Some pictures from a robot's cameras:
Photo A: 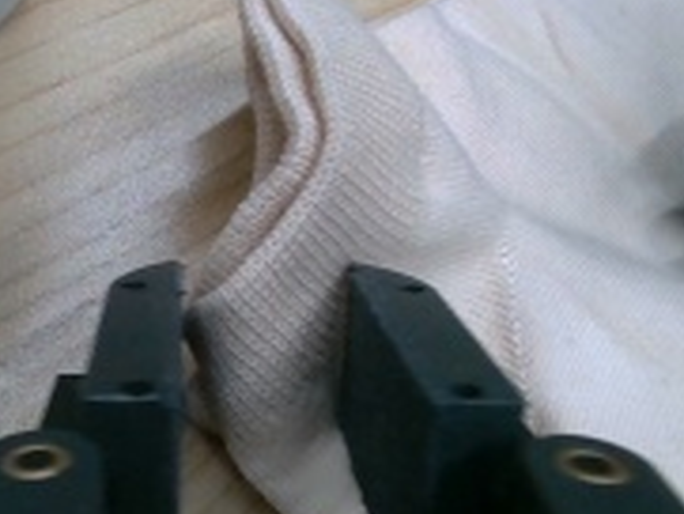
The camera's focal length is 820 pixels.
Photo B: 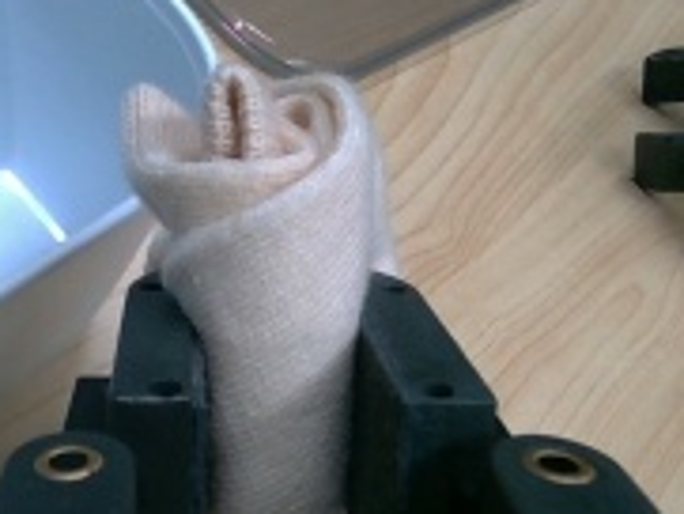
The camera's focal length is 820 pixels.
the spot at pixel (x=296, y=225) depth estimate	0.083 meters
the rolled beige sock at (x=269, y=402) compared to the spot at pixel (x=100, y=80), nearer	The rolled beige sock at (x=269, y=402)
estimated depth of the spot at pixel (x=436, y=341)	0.087 meters
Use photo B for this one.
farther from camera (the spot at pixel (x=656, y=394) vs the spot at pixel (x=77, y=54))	The spot at pixel (x=656, y=394)
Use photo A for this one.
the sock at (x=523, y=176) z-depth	0.138 meters
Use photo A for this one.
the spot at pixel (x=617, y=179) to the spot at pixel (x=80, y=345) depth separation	0.039 meters
